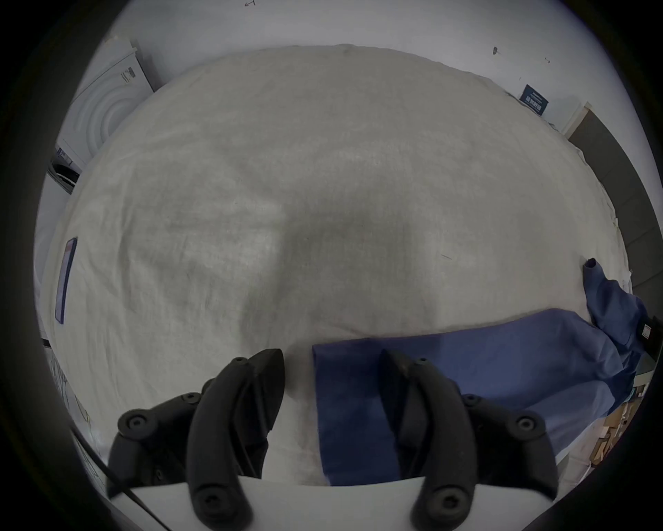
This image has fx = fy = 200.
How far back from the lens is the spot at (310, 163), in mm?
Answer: ~147 mm
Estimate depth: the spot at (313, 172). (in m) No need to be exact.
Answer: ~0.14 m
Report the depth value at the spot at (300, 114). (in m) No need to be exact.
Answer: ~0.17 m
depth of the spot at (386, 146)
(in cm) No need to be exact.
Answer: ~15 cm
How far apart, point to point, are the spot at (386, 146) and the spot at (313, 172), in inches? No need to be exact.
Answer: ~3 in
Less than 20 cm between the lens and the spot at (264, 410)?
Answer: Yes
